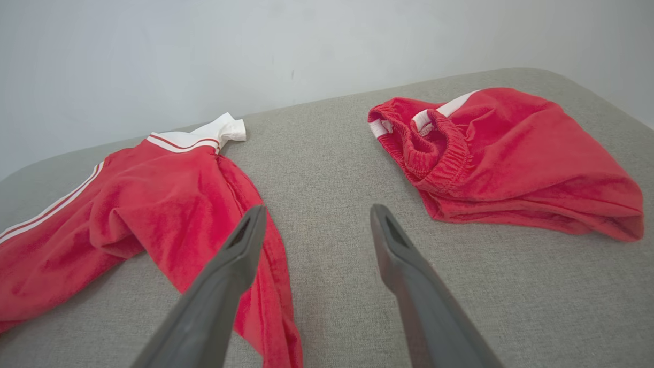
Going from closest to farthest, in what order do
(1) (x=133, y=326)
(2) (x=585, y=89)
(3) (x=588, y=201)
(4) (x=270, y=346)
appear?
1. (4) (x=270, y=346)
2. (3) (x=588, y=201)
3. (1) (x=133, y=326)
4. (2) (x=585, y=89)

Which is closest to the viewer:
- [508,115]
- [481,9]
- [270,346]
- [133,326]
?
[270,346]

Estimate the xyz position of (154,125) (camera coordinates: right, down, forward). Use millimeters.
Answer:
(-415, -140, 623)

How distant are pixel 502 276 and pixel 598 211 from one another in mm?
74

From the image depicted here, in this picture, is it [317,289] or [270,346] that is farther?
[317,289]

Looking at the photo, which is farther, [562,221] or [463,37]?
[463,37]

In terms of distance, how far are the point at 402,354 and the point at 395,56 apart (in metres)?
0.512

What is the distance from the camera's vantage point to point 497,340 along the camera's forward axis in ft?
0.494

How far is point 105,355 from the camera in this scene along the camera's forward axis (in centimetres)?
18.3

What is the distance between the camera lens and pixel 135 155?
341 mm

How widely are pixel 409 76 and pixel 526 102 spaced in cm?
34.2

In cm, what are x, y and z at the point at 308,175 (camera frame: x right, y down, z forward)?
(-1.8, -0.8, 26.5)

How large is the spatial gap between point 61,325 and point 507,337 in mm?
328

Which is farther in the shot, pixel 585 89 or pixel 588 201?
pixel 585 89

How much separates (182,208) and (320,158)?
139 millimetres

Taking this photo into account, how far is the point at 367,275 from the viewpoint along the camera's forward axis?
0.612 ft

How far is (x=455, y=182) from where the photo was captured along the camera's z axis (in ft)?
0.596

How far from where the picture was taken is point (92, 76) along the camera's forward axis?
1.780 ft

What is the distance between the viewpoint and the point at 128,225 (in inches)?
7.52

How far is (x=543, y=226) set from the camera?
0.186 metres

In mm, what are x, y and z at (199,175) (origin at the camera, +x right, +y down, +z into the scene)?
(-126, -9, 259)

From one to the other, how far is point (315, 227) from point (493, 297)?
0.436 ft

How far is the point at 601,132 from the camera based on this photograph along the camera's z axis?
0.261m
